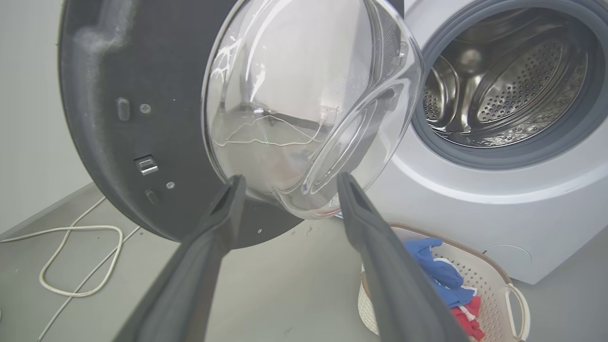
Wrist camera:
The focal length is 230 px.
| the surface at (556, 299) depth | 58.1 cm |
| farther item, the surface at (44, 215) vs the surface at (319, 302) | the surface at (44, 215) |
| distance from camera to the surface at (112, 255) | 64.2 cm |
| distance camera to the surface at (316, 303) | 55.8 cm |
